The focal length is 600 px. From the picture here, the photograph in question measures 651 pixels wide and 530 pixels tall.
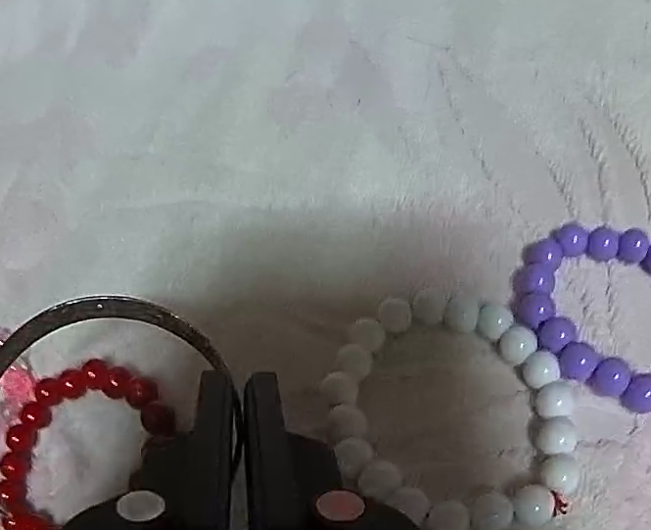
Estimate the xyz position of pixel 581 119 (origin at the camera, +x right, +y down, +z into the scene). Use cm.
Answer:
(9.2, -5.0, 19.6)

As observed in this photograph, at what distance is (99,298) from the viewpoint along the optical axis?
0.624ft

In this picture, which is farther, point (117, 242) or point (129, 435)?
point (117, 242)

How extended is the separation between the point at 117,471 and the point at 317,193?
0.364 ft

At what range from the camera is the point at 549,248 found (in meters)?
0.165

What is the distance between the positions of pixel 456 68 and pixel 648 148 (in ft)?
0.281

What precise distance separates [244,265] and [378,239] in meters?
0.044

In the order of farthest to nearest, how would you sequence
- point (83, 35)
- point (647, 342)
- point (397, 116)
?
point (83, 35) → point (397, 116) → point (647, 342)

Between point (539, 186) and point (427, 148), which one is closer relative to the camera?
point (539, 186)

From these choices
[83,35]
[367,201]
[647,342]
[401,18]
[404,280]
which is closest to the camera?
[647,342]

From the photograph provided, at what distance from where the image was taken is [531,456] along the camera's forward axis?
0.437 feet

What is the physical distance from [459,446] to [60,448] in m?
0.115

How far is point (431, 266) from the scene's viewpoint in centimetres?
17.4

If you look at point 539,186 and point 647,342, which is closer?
point 647,342

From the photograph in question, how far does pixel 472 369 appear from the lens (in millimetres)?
151

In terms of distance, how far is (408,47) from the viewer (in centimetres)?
24.8

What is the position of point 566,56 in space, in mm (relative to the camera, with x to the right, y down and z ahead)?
(100, -81, 219)

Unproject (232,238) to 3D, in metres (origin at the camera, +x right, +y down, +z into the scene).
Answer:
(-0.031, -0.009, 0.201)

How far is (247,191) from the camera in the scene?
0.215 meters

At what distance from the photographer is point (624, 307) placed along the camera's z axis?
0.492ft

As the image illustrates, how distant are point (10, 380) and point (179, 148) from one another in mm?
119

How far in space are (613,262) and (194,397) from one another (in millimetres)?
125

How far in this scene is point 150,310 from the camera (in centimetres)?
18.3
